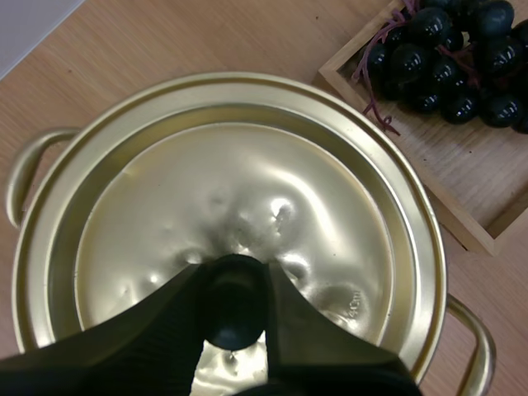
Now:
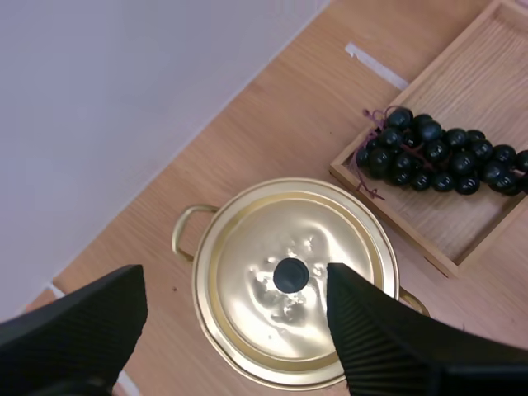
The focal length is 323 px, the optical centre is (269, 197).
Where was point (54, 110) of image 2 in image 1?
out of view
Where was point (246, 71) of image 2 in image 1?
out of view
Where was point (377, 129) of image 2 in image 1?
[404, 12]
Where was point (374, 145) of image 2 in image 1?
[397, 40]
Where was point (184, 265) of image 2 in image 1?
hidden
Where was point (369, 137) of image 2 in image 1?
[391, 23]
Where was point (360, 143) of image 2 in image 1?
[371, 35]
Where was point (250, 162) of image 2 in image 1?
[181, 60]
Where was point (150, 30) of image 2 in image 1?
out of view
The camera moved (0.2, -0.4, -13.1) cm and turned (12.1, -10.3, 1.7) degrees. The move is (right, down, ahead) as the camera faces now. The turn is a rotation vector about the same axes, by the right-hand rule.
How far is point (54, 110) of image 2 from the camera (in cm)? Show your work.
In image 1: out of view, so can't triangulate
Depth ≈ 22.7 cm
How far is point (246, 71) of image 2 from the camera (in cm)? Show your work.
In image 1: out of view, so can't triangulate
Depth ≈ 37.1 cm
